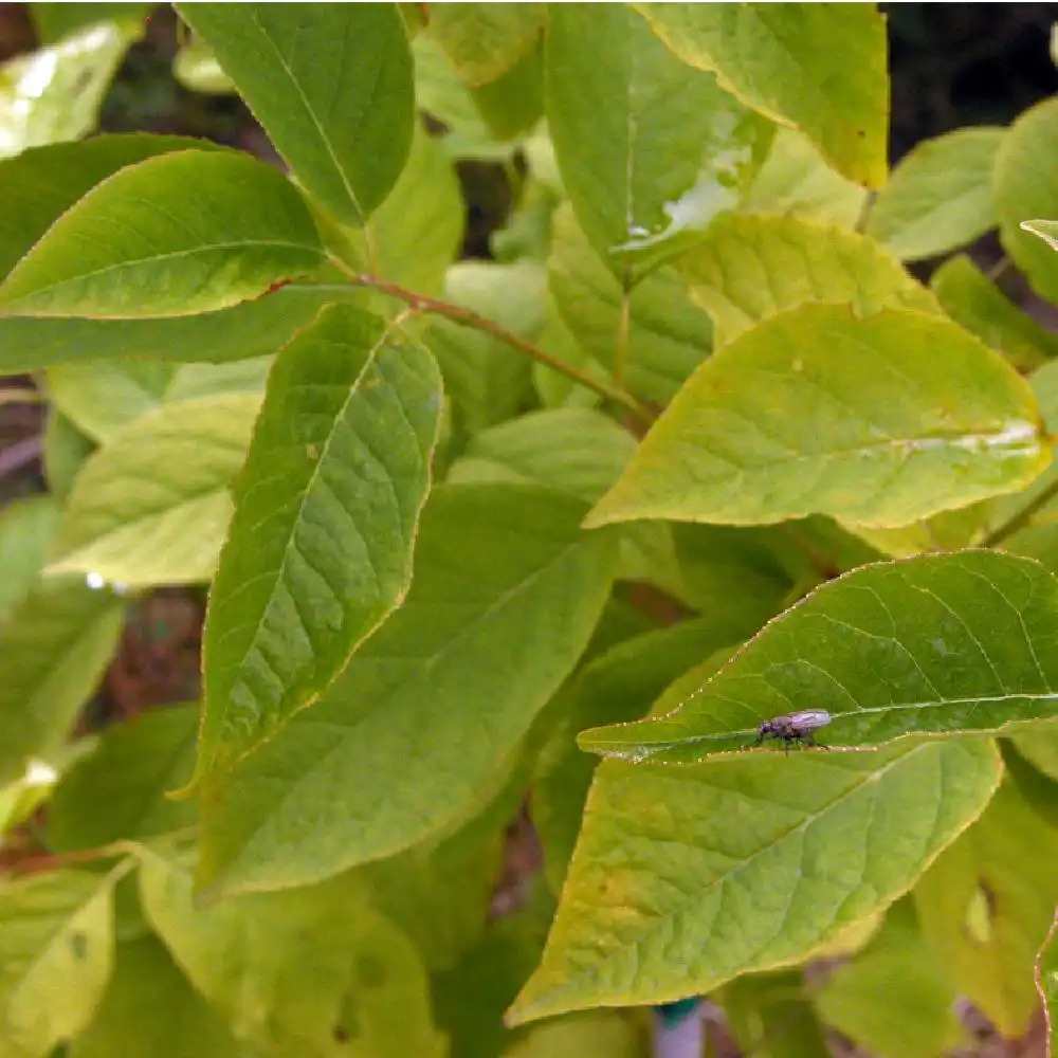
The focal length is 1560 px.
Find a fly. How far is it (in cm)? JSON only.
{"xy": [795, 728], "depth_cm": 14.6}
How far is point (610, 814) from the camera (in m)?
0.167
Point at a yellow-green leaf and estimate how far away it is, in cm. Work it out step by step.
Position in the image: (835, 425)
Edges: (600, 502), (1032, 400)
Size in the image = √((1032 - 600)² + (502 - 400)²) = 444 px
Real size ≈ 4.8 cm
Distance from the camera = focal length · real size / size in the image = 1560 · 4.8 / 444 = 16.9 cm
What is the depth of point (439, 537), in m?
0.193
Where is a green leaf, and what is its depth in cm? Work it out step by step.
Position in the image: (744, 863)
Edges: (507, 1016), (998, 762)
Size in the image = √((998 - 507)² + (1016 - 762)²) = 553 px
Real size ≈ 5.9 cm
Distance from the camera = focal length · real size / size in the image = 1560 · 5.9 / 553 = 16.6 cm
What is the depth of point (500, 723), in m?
0.185
